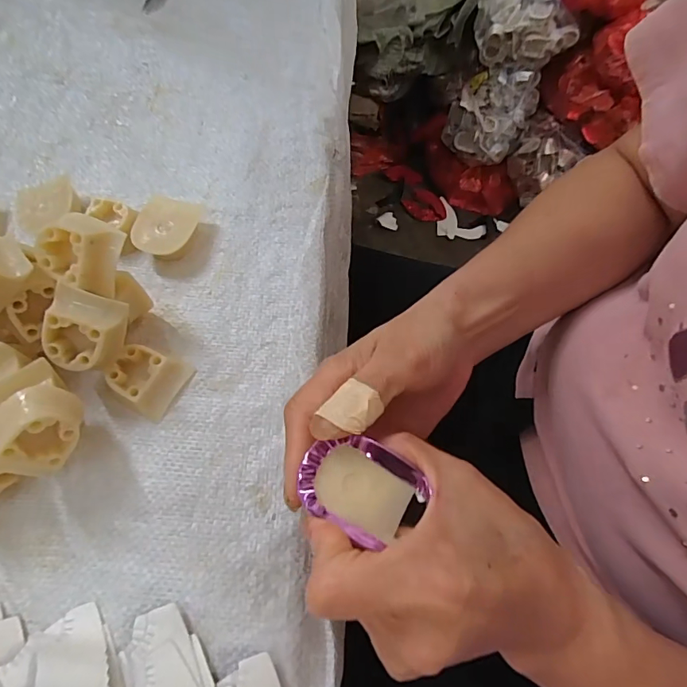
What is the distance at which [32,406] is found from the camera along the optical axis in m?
0.215

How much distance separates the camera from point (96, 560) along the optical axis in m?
0.237

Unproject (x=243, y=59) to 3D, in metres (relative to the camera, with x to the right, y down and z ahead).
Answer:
(-0.082, -0.234, 0.374)

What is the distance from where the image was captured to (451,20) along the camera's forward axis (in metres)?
1.023

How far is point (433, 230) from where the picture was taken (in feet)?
3.852

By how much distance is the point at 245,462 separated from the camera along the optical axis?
0.256 meters

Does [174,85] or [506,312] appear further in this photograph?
[174,85]

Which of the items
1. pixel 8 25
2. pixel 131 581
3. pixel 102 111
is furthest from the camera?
pixel 8 25

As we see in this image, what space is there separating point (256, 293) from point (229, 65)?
211mm

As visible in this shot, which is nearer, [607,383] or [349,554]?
[349,554]

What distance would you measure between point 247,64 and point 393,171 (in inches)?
35.66

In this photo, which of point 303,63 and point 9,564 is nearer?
point 9,564

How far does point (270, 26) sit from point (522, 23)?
80.1 cm

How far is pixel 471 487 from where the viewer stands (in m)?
0.190

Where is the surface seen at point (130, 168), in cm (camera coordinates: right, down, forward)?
(-15.6, -12.8, 33.3)

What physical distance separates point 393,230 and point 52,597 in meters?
1.059

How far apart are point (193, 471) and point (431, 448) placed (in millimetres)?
135

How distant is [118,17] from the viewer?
1.278ft

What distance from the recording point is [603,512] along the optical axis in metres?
0.255

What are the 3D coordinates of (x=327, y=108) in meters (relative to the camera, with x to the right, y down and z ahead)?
(-0.012, -0.185, 0.358)

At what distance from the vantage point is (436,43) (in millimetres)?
1058

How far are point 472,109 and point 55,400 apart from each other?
1.071 m

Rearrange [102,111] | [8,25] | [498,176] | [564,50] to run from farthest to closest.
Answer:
1. [498,176]
2. [564,50]
3. [8,25]
4. [102,111]
